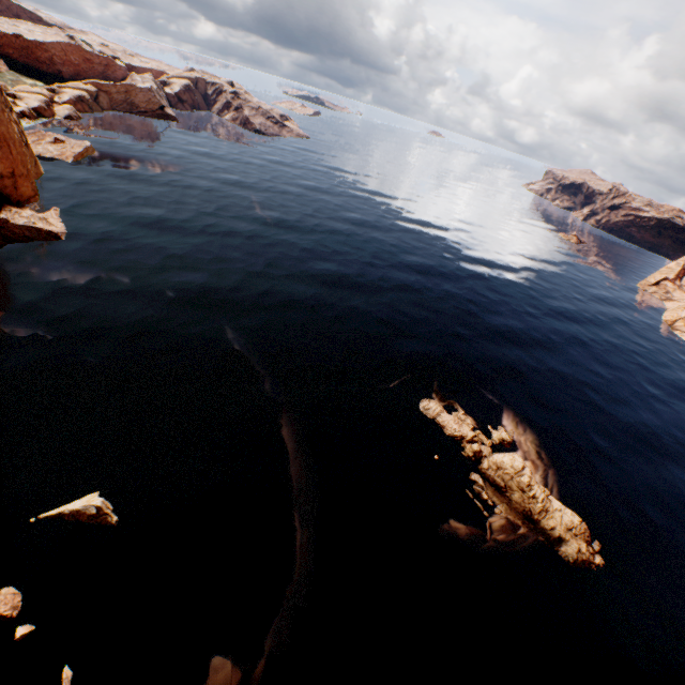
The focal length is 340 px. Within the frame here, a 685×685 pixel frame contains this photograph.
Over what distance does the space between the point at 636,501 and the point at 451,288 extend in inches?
1452

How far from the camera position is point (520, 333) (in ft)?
170

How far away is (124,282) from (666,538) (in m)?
57.5

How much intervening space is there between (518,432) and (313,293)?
1146 inches

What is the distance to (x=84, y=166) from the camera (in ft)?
197

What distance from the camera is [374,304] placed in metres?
47.7

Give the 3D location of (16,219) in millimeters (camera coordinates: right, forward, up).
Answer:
(-36695, 38562, 13798)

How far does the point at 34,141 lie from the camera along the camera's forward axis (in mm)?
61281

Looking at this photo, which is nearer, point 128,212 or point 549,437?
point 549,437

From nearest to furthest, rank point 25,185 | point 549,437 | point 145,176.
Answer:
point 549,437 < point 25,185 < point 145,176

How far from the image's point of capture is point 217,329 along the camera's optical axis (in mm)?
35781

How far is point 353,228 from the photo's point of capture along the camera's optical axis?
228ft

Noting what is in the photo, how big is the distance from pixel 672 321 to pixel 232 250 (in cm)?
8689

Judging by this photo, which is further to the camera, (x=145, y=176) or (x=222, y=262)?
(x=145, y=176)

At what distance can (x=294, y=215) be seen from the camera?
66.8m

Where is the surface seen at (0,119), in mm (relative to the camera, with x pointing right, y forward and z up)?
(-40905, 40969, 26694)

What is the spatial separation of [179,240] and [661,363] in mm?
77604

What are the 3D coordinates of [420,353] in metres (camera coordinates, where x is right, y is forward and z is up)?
(9.33, 41.19, -1.35)

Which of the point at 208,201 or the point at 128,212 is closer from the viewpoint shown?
the point at 128,212

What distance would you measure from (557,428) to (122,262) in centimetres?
5281

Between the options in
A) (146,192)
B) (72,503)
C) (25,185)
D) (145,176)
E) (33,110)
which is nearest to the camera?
(72,503)

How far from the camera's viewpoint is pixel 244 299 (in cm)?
4106

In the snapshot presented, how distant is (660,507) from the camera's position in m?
31.7
